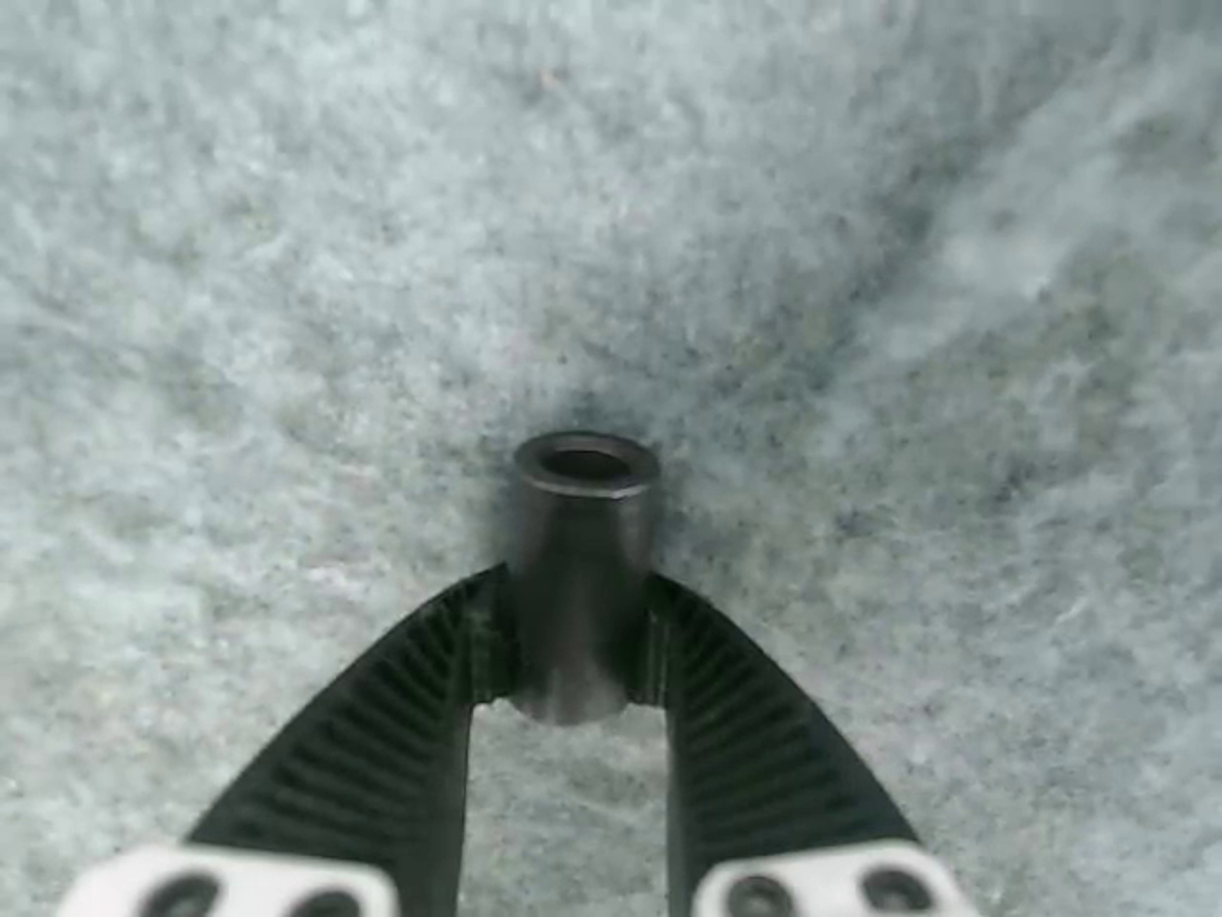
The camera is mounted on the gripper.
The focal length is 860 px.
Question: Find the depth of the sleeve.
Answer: Looks like 10 centimetres.

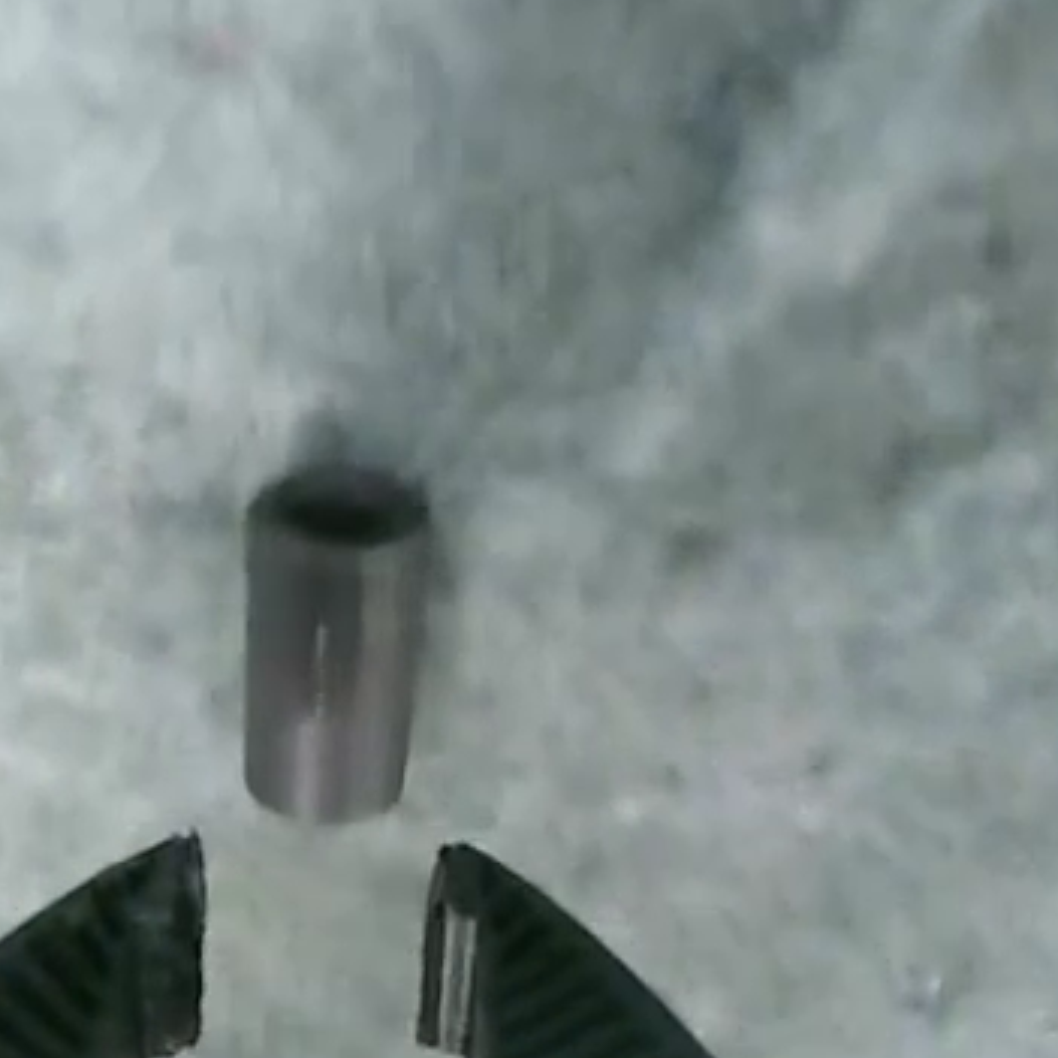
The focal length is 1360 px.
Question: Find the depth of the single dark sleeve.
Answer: Looks like 14 centimetres.

